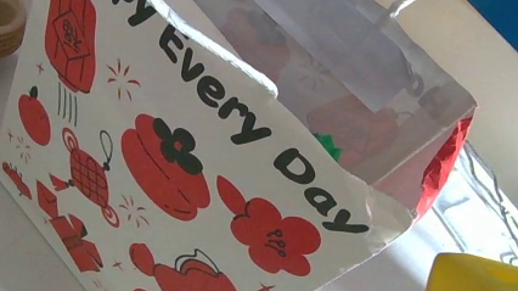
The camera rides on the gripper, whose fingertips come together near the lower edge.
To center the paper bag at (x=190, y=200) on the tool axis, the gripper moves 7 mm to the left and 69 mm down.
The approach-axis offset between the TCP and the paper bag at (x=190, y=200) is 116 mm.
